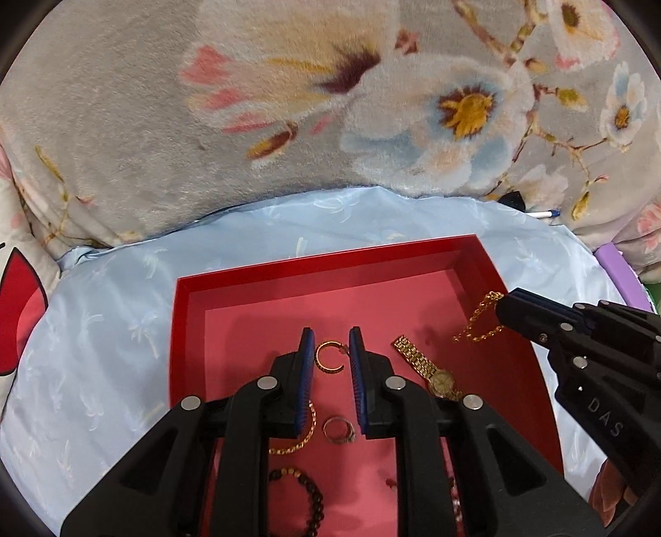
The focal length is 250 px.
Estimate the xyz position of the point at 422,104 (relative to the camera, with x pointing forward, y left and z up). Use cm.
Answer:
(19.0, -8.6, 15.2)

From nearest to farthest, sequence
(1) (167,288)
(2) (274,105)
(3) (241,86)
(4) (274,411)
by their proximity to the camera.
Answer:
(4) (274,411)
(3) (241,86)
(2) (274,105)
(1) (167,288)

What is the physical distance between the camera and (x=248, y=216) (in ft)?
0.891

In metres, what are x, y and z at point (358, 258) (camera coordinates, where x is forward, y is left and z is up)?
(0.186, -0.020, 0.007)

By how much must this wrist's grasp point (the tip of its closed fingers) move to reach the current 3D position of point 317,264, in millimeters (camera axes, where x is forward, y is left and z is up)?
(51, 9, 37)

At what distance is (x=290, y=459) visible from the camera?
5.37 inches

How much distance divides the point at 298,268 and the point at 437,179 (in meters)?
0.213

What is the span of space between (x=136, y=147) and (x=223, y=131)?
0.098 metres

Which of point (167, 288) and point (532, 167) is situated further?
point (532, 167)

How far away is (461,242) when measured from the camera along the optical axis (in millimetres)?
194

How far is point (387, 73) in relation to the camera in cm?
16.3

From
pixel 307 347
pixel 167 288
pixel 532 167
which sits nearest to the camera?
pixel 307 347

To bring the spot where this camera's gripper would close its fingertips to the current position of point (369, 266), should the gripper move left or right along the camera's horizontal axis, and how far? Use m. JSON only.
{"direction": "right", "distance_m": 0.031}

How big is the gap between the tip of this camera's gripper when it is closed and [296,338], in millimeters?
67

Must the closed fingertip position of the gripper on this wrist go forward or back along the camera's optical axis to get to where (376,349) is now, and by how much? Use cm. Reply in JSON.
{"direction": "forward", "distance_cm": 5.5}

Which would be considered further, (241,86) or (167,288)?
(167,288)

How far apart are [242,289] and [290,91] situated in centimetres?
16.9

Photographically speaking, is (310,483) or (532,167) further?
(532,167)

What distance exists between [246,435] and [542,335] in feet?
0.429

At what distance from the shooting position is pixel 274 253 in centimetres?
23.9

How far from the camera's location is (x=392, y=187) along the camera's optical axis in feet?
0.946

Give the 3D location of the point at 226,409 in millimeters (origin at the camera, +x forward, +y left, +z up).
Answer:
(70, 35, -47)

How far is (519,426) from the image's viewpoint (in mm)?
133

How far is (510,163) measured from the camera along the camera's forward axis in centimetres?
25.4

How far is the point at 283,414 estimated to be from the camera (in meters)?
0.067

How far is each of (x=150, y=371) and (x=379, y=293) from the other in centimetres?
21.8

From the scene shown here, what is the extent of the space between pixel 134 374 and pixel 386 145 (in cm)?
33.2
